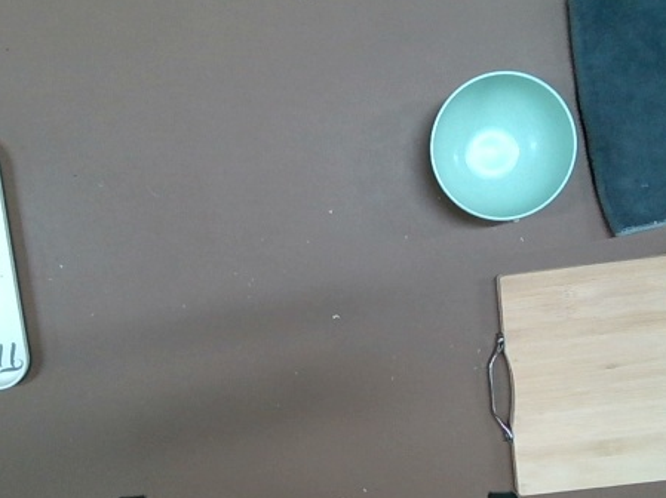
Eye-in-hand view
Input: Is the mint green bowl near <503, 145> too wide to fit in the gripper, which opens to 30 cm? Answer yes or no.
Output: no
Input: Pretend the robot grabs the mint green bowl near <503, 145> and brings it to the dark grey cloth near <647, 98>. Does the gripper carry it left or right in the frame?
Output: right
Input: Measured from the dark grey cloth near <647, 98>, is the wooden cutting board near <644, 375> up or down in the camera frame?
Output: down
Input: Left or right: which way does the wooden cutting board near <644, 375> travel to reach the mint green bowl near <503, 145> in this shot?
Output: left
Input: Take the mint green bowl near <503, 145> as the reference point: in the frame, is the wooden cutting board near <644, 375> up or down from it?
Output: down
